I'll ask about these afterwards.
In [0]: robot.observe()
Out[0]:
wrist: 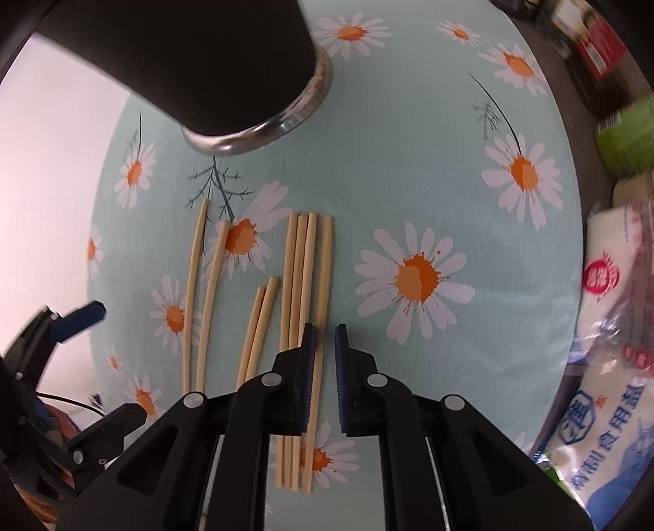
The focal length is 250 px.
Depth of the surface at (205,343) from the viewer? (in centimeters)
I'd say 14 cm.
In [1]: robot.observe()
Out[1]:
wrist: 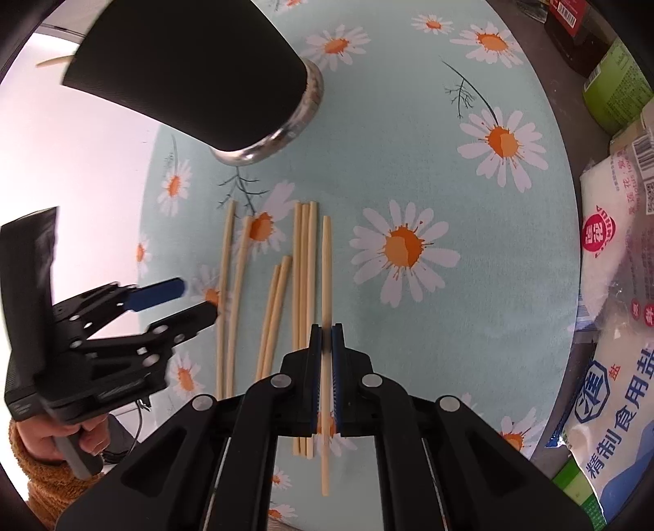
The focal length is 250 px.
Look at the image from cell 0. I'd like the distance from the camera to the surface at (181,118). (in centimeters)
Somewhere near 11 cm.
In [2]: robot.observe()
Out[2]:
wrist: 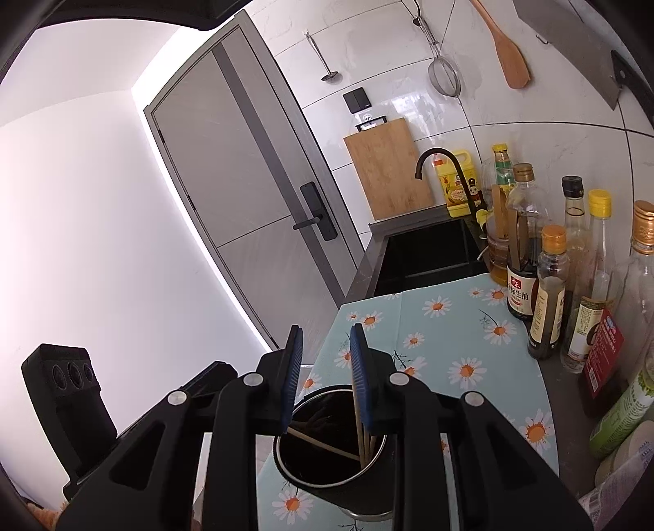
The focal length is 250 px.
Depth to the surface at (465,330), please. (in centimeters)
40 cm, roughly.
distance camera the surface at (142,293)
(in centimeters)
I'd say 108 cm.
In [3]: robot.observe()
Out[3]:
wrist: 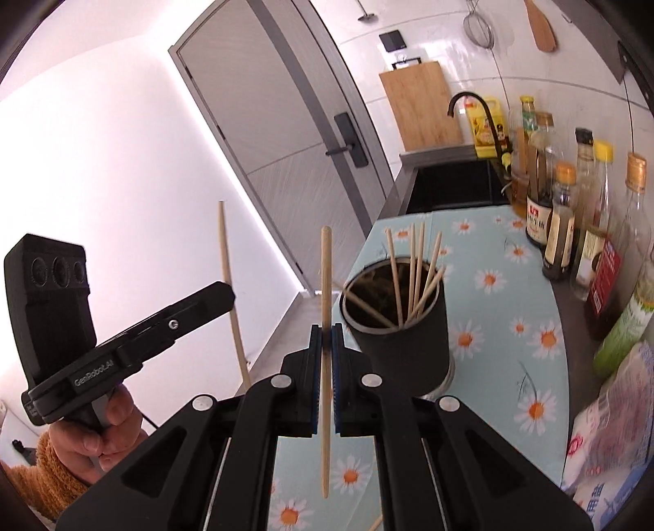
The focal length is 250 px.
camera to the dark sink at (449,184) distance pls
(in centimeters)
Roughly 89 cm from the viewpoint.
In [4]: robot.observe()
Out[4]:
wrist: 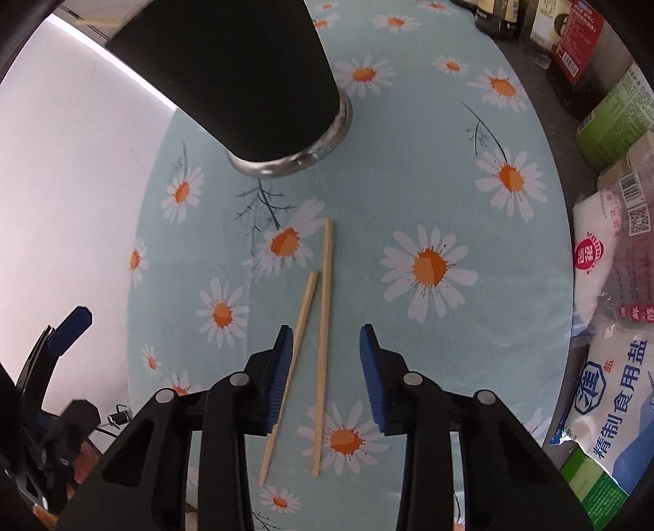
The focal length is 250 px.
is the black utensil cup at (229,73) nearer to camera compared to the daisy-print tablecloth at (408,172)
yes
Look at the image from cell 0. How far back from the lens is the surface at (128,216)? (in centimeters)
Estimated at 16 cm.
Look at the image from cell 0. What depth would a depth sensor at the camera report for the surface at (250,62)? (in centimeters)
It's roughly 8 cm from the lens.
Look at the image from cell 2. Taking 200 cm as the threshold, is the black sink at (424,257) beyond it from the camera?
no
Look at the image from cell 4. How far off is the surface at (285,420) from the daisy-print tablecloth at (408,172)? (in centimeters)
Roughly 20 cm in a straight line.
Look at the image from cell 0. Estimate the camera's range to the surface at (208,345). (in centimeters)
About 14 cm from the camera.
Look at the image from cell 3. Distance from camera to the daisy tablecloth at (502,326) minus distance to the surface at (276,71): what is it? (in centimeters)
Roughly -61 cm.
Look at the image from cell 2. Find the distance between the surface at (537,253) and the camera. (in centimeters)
28 cm from the camera.
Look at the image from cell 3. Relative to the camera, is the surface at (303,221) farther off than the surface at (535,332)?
yes
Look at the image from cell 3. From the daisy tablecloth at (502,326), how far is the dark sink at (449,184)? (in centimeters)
My estimate is 78 cm.
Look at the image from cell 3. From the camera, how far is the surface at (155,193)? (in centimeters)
Somewhere near 108 cm.
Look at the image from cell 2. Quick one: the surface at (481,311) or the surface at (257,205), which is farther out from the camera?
I think the surface at (257,205).
